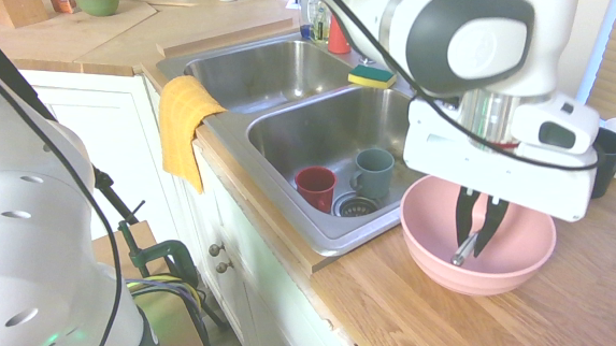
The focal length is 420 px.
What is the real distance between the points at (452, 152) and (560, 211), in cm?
12.1
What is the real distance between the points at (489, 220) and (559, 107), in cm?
14.8
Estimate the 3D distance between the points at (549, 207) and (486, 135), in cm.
9.9
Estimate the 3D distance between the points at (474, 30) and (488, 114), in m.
0.104
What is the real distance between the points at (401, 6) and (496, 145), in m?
0.174
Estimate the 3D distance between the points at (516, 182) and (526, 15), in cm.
17.5
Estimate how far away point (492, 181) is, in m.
0.448
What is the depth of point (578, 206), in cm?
40.1
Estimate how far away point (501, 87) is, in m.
0.380
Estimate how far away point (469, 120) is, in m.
0.414
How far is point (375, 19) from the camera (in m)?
0.365
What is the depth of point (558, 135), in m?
0.376
